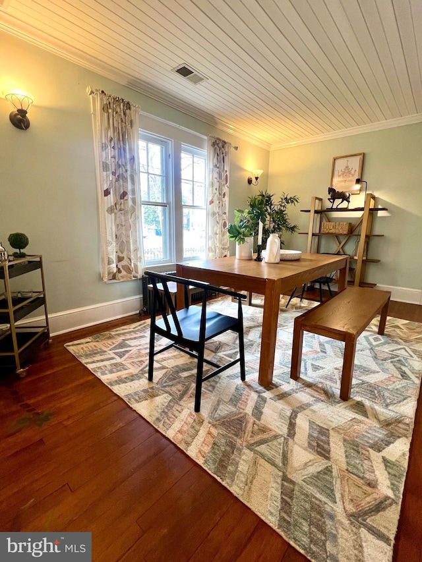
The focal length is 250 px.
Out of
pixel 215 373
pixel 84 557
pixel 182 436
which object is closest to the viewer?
pixel 84 557

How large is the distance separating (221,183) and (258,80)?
1.39m

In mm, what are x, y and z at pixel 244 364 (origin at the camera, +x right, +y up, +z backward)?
(262, -645, -1940)

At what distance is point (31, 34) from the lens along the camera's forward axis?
6.56 feet

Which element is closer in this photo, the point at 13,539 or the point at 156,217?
the point at 13,539

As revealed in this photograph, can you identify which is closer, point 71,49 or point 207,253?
point 71,49

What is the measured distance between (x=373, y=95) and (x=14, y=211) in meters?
3.95

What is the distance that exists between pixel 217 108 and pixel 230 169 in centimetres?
93

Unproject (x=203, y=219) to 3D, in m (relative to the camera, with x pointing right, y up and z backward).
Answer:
(-0.12, 0.95, -3.88)

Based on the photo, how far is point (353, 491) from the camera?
103 cm

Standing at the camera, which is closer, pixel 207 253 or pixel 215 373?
pixel 215 373

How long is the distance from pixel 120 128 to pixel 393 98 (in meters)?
3.16

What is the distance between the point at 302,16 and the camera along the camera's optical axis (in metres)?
1.83

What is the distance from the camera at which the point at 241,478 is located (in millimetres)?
1085

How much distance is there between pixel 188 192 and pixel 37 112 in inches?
73.1

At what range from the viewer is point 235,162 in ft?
13.7

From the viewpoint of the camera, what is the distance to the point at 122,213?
2725 mm

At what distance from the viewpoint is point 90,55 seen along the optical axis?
2.28m

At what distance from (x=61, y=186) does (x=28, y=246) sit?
63cm

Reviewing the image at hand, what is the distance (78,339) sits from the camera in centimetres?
237

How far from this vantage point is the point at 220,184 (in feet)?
12.6

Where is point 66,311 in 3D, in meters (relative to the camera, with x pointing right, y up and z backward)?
(-1.45, -0.31, -2.52)

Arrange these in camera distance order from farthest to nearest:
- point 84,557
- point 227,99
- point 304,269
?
point 227,99 > point 304,269 > point 84,557
